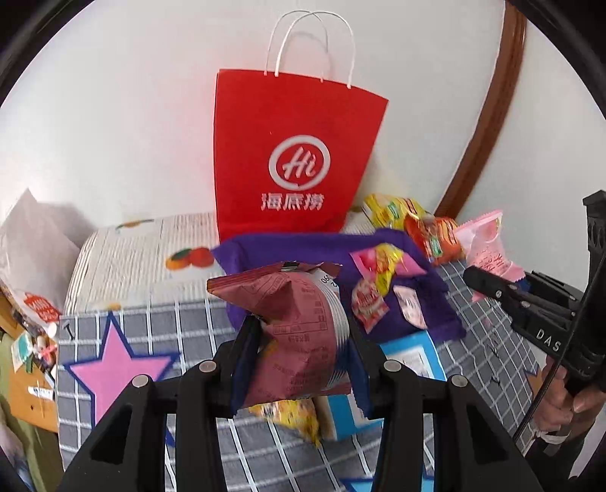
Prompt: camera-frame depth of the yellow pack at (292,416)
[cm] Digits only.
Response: 18.0

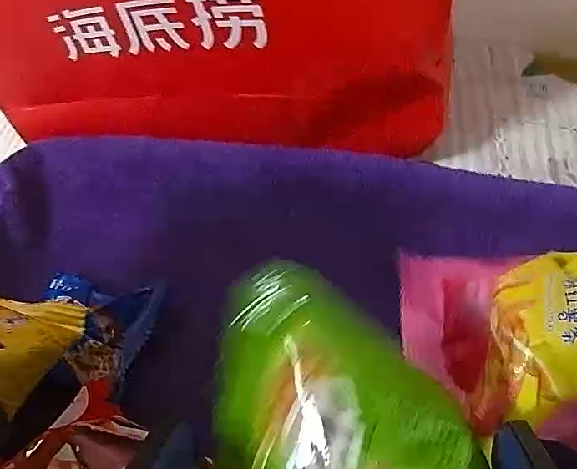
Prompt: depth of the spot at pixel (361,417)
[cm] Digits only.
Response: 10.1

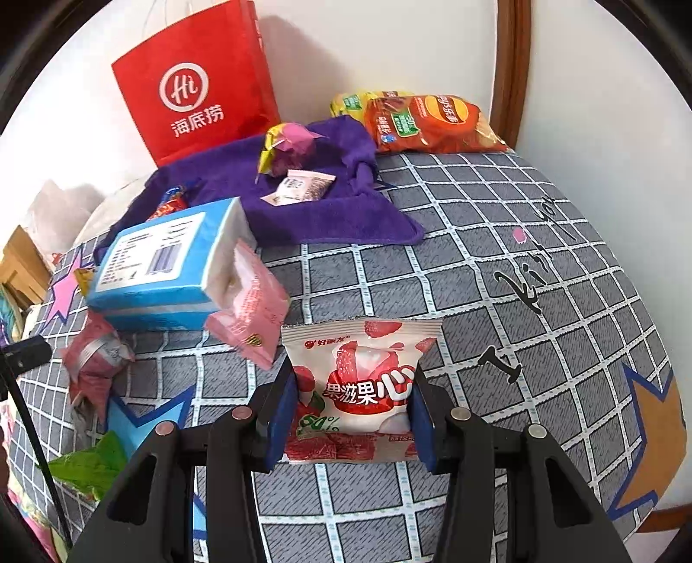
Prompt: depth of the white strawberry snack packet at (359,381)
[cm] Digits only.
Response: 9.4

